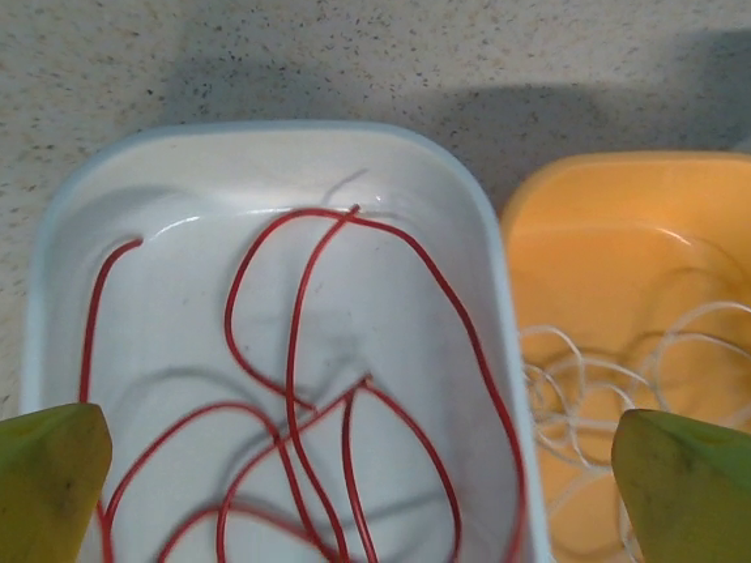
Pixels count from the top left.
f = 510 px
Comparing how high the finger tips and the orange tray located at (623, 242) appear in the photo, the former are lower.
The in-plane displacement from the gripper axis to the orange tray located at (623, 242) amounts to 13.9 cm right and 4.6 cm down.
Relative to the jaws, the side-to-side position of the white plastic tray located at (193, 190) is 7.2 cm left.
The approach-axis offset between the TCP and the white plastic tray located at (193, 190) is 13.6 cm.
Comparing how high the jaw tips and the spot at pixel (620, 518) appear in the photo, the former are higher.
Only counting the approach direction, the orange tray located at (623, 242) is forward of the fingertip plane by 17.6 cm.
